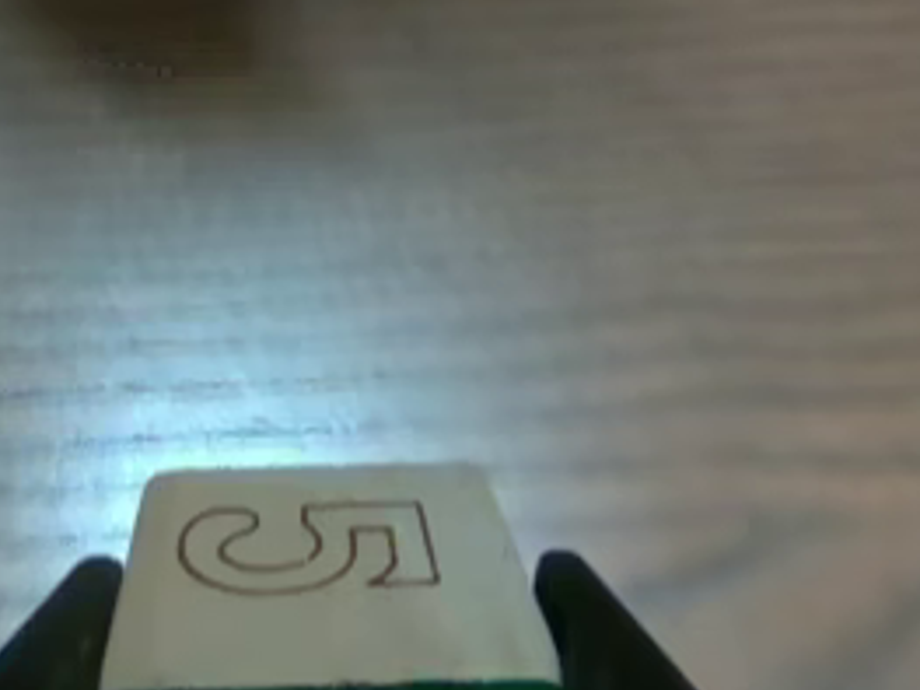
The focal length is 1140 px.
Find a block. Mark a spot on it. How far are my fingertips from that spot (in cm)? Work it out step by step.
Where the fingertips would meet: at (297, 628), depth ~ 9.5 cm
Block: at (327, 681), depth ~ 7.1 cm
Ahead = object depth - fingertip depth = 7.1 - 9.5 = -2.4 cm
Right of the fingertips ~ 0.2 cm
Down from the fingertips ~ -0.5 cm
Total distance = sqrt(ahead**2 + right**2 + down**2) = sqrt((-2.4)**2 + 0.2**2 + (-0.5)**2) = 2.5 cm
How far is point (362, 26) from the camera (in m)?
0.166
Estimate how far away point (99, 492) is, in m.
0.176
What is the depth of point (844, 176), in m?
0.181
